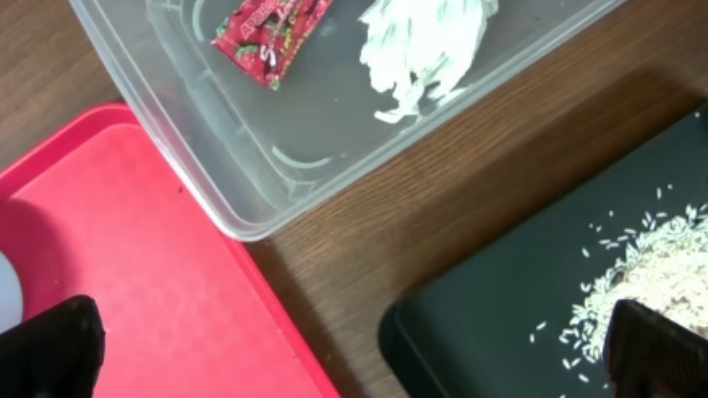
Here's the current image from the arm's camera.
offset to the black tray @ (481, 377), gripper frame: right: 8.2 centimetres, down: 21.6 centimetres, forward: 17.2 centimetres
the red wrapper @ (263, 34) distance along gripper axis: 26.8 centimetres
the white scrap @ (431, 10) offset from the gripper tips along pointing direction: 24.6 centimetres
